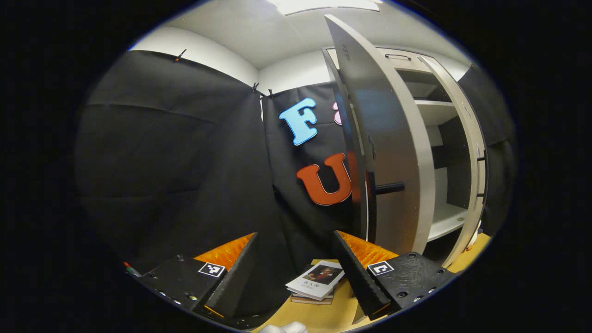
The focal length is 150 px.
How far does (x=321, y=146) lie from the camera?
0.930m

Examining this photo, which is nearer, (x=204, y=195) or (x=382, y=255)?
(x=382, y=255)

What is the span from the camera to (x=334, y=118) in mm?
897

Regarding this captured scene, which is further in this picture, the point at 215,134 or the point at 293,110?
the point at 293,110

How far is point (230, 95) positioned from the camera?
2.350ft

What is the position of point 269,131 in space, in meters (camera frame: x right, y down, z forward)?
(-0.209, -0.304, 1.007)

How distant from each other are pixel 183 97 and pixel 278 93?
2.450ft

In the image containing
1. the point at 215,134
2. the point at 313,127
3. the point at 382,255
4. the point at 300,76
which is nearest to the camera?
the point at 382,255

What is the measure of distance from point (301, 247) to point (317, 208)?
15.03 inches

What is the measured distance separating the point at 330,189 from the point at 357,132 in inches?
25.35

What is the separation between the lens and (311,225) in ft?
3.176

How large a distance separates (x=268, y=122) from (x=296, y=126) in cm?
21.3

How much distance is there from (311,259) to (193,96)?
1418 mm

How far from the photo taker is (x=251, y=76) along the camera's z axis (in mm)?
1433

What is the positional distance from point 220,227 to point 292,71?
183.7 centimetres

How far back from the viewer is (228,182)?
69.0 centimetres

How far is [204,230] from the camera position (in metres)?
0.512

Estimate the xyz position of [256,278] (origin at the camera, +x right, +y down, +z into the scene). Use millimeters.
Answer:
(-261, 759, 648)

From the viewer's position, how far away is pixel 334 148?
0.907 m

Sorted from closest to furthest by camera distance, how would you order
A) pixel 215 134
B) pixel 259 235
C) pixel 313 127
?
pixel 215 134 → pixel 259 235 → pixel 313 127

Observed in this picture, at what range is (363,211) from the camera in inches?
12.51

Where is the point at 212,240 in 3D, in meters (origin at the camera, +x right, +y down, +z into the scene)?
(-0.399, 0.373, 0.534)

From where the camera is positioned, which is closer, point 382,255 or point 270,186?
point 382,255
